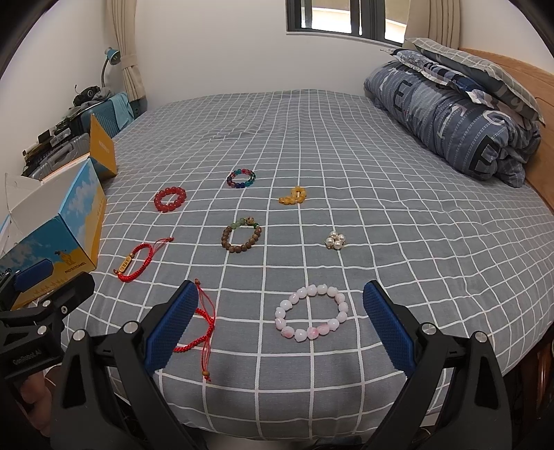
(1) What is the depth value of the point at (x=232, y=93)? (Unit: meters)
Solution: 1.082 m
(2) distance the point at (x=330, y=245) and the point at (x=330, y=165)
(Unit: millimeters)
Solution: 255 mm
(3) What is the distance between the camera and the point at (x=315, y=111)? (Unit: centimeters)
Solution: 87.7 cm
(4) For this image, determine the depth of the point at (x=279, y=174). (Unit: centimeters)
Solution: 43.8 cm
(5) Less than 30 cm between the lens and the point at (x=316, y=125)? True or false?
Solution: false
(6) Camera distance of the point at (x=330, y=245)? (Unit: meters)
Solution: 0.285 m
